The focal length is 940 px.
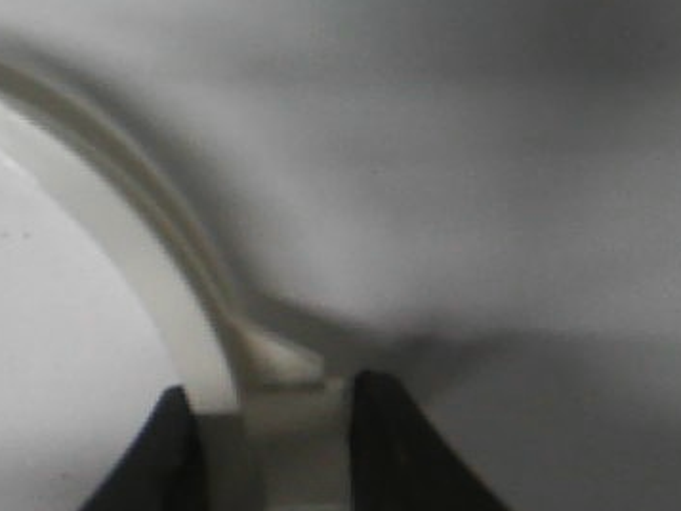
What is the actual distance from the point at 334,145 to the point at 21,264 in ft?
0.152

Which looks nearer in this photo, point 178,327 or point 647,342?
point 178,327

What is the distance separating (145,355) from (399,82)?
51 millimetres

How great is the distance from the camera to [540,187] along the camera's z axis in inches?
5.12

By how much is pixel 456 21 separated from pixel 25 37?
0.193 ft

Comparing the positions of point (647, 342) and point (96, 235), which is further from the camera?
point (647, 342)

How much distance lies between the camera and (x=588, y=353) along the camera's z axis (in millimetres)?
134

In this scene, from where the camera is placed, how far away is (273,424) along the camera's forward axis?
118 millimetres

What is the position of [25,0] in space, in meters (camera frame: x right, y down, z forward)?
(-0.043, -0.035, 0.124)

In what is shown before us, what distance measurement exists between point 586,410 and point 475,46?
53 mm

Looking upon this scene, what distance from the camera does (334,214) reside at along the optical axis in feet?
0.429

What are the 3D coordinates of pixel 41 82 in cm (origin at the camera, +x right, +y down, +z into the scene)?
(-3.9, -2.2, 11.8)

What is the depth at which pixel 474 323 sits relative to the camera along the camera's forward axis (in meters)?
0.133

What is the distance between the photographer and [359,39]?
0.126 m

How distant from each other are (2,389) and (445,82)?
75mm

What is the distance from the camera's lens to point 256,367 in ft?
0.380

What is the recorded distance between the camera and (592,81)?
127mm

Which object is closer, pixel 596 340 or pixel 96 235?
pixel 96 235

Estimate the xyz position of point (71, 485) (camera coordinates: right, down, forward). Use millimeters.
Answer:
(-38, 33, 134)

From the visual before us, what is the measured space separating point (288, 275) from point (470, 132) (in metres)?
0.032

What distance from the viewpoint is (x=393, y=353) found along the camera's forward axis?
13.4 centimetres
